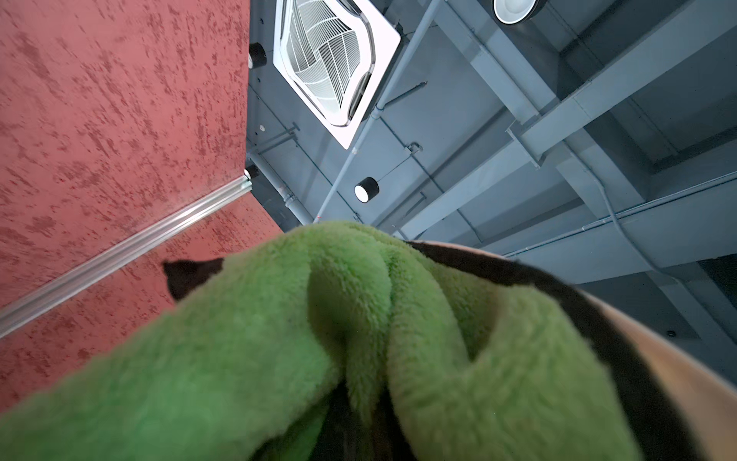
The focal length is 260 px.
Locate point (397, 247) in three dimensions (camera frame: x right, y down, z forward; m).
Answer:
(0.011, 0.006, 0.093)

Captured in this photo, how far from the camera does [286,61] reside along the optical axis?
2038 mm

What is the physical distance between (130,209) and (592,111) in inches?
71.41

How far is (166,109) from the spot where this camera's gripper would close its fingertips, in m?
0.504

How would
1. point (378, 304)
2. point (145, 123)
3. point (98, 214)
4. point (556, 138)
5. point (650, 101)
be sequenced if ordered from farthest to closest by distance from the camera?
1. point (650, 101)
2. point (556, 138)
3. point (98, 214)
4. point (145, 123)
5. point (378, 304)

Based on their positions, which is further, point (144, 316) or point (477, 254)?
point (144, 316)

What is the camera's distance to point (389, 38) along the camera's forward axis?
1.460 meters

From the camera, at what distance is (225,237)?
0.726 meters

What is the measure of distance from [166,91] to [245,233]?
42.1 centimetres

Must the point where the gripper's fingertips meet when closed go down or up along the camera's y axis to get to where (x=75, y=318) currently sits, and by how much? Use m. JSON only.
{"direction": "down", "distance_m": 0.131}

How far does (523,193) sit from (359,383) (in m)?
2.596

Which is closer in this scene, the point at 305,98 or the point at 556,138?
the point at 556,138

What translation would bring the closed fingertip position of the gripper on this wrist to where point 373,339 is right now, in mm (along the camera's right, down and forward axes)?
(2, -20, -18)

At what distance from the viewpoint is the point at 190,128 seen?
478mm

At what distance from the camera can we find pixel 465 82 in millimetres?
2057

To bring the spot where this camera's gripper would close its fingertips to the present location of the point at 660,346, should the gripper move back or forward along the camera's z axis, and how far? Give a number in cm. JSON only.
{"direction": "back", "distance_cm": 3.8}

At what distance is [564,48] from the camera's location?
163.9 cm

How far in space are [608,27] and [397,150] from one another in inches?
67.93

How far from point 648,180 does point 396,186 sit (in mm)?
2070

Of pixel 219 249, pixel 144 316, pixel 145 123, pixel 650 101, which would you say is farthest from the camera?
pixel 650 101

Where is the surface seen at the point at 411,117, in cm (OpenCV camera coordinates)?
(44.7, -101.5, 252.3)

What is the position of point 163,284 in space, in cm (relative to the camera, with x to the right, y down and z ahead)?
(-49.8, 12.7, 63.4)

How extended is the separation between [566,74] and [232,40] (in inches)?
76.93

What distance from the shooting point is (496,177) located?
5.824 ft

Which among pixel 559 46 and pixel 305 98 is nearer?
pixel 559 46

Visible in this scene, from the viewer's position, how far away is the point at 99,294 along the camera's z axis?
0.582 metres

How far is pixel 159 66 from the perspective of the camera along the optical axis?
1.162 feet
